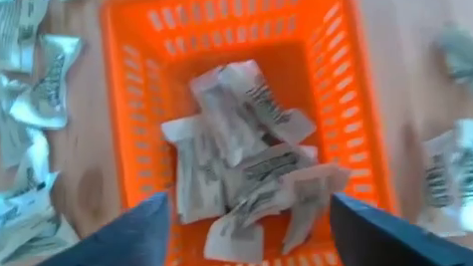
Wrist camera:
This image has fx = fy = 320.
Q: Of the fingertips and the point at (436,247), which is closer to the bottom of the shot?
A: the point at (436,247)
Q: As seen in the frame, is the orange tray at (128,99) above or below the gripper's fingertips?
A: above
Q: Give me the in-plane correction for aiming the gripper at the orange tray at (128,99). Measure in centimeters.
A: 5.5 centimeters left, 2.4 centimeters up
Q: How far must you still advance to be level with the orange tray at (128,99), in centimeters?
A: 5.7 centimeters
